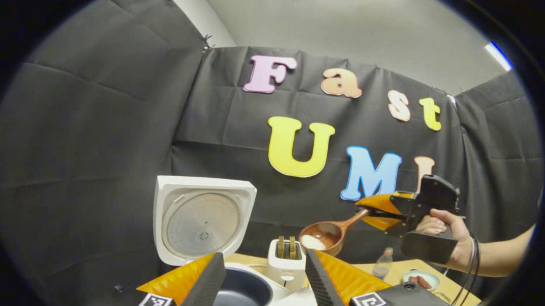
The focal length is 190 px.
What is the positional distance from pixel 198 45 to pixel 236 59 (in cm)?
33.9

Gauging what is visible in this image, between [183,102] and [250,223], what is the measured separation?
884mm

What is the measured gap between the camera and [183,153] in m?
0.956

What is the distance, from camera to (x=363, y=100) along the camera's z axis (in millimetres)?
1018

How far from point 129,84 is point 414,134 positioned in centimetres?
160.5

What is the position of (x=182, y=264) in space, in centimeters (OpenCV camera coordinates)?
(-22.4, 30.9, 34.3)

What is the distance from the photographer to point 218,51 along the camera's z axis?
1123mm

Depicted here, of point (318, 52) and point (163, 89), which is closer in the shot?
point (163, 89)

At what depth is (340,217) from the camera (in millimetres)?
905

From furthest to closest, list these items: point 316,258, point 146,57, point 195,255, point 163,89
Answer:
point 163,89 → point 146,57 → point 195,255 → point 316,258

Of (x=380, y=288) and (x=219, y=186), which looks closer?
(x=380, y=288)

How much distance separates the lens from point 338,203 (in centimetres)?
91.9

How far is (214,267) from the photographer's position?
10.3 cm

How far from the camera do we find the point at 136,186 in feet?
2.157

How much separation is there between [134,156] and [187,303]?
2.733 ft

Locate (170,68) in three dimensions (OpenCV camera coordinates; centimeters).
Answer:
(-55.4, -55.8, 83.3)

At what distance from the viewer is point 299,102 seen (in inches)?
40.41

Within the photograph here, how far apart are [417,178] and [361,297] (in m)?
1.245

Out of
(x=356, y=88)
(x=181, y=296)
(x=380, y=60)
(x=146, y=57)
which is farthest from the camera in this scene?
(x=380, y=60)

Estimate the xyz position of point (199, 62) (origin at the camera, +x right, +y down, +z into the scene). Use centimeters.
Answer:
(-49.2, -74.1, 109.7)

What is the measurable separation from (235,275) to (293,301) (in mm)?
213

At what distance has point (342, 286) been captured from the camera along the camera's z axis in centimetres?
7.4

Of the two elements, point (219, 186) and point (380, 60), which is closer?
point (219, 186)
